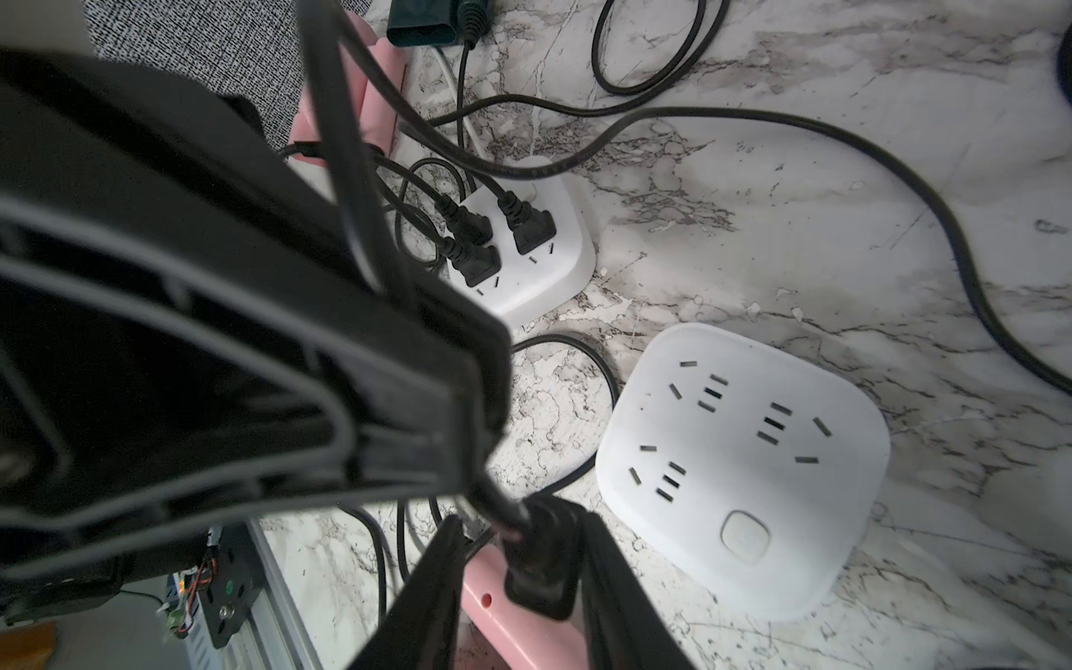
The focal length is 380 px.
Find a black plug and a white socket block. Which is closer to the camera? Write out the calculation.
Black plug: at (530, 221), depth ≈ 22.2 cm
White socket block: at (742, 459), depth ≈ 16.0 cm
Depths: 16.0 < 22.2
Closer to the camera: white socket block
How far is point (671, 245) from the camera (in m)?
0.23
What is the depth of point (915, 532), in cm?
15.1
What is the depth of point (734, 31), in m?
0.24
